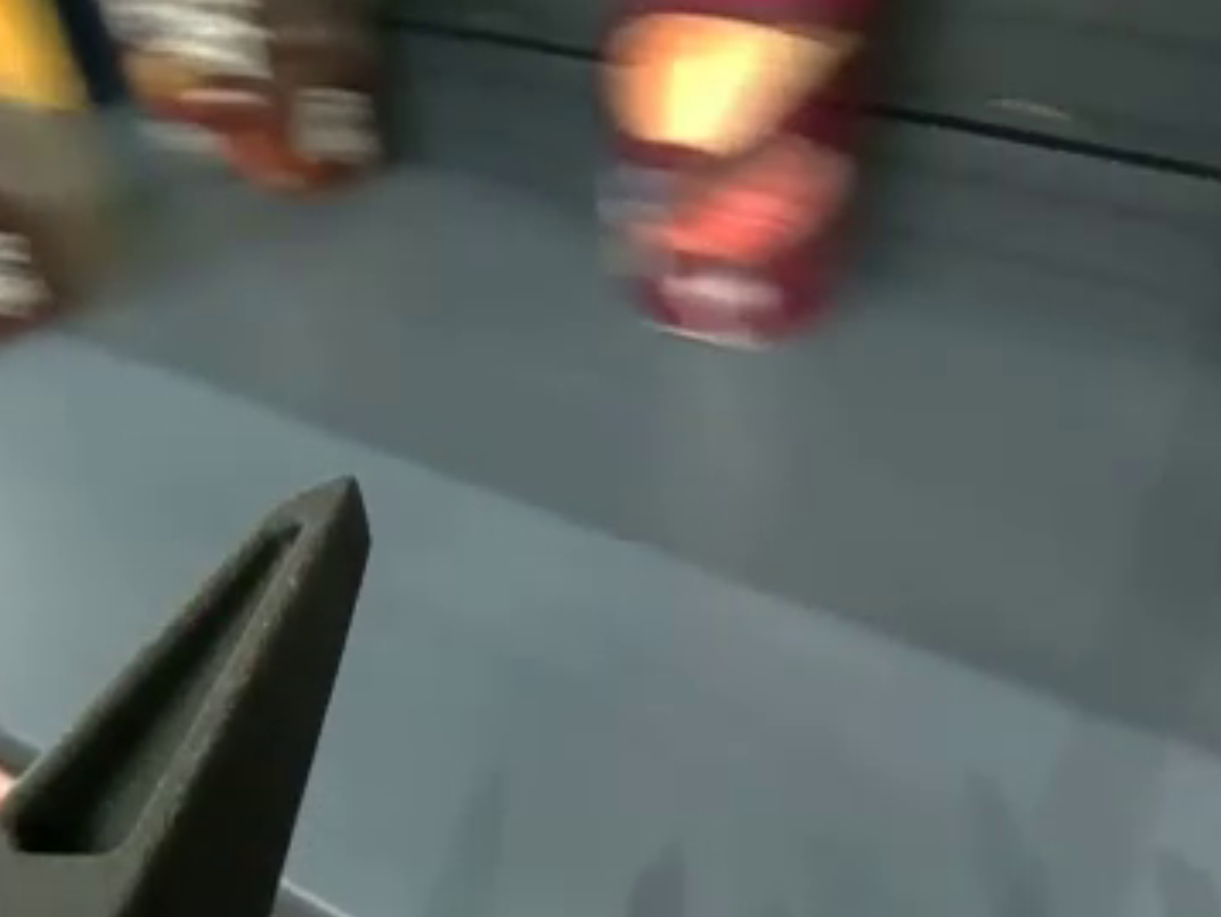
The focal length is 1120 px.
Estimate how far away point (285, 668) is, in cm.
9.8
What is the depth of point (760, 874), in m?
0.244
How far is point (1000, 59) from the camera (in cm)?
40.9
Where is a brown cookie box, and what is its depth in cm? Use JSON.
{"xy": [237, 11], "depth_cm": 41.3}
